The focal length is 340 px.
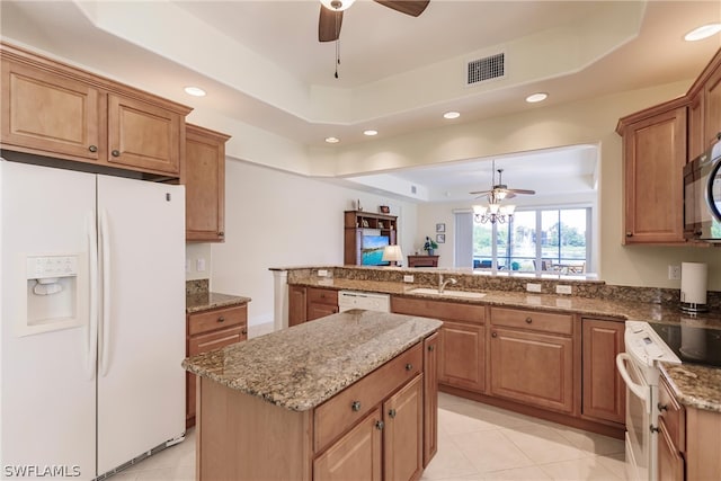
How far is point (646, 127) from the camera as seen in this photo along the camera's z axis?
2377 mm

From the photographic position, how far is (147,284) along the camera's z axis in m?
2.06

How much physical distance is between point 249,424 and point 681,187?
111 inches

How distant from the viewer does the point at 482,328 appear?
274cm

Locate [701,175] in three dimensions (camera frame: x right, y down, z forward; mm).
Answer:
(1722, -330, 1704)

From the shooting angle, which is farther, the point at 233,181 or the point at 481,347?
the point at 233,181

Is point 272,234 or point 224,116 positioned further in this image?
point 272,234

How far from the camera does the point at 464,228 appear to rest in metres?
9.35

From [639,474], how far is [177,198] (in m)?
2.95

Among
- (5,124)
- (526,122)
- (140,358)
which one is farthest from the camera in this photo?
(526,122)

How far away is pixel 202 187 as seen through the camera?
2881 mm

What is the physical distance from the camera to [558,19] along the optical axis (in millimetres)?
2527

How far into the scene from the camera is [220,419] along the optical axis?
125 cm

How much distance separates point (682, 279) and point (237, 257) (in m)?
4.75

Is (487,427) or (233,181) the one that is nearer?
(487,427)

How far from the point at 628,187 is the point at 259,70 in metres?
3.19

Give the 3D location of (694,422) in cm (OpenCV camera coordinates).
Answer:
(110, 60, 111)

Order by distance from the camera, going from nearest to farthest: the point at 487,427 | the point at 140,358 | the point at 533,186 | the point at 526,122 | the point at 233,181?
the point at 140,358
the point at 487,427
the point at 526,122
the point at 233,181
the point at 533,186

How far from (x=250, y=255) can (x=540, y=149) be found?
399 cm

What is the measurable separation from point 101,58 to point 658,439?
3.88m

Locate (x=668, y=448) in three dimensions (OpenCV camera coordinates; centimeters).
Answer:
(115, 78, 126)

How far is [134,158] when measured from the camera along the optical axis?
2072mm

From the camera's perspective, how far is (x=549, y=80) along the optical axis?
265cm
